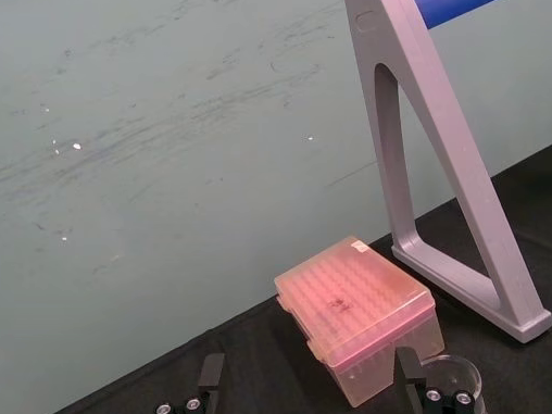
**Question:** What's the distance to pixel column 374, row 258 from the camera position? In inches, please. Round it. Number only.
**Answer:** 13

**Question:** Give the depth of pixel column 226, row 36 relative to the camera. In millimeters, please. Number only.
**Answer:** 633

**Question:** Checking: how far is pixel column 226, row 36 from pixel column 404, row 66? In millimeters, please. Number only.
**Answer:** 435

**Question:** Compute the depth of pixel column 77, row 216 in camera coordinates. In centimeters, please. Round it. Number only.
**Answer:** 66

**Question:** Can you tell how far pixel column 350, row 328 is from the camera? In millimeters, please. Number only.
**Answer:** 272

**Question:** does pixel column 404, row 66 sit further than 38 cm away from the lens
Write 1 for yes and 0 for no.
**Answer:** 0

